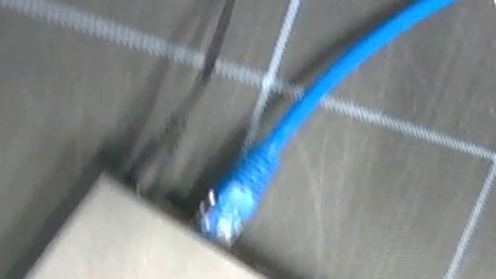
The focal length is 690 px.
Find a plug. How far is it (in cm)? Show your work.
Pixel: (233, 203)
Edge pixels: (207, 236), (268, 153)
Size in the image = √((268 − 207)² + (236 − 153)²) = 103 px
Physical size ≈ 3.3 cm
Depth = focal length × physical size / size in the image = 690 × 3.3 / 103 = 22.1 cm
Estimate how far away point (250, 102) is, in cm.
23.0
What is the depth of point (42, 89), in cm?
20.4
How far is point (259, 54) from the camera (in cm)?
22.6
